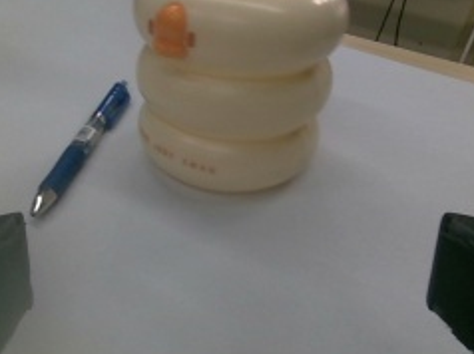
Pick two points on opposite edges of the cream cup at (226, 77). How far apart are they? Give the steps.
True size ≈ 9.6 cm
Edges: (136, 77), (331, 77)
Size in pixels = 331 − 136 = 195 px
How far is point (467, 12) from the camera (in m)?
1.226
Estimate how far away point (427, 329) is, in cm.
17.1
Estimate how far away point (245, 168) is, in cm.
21.4
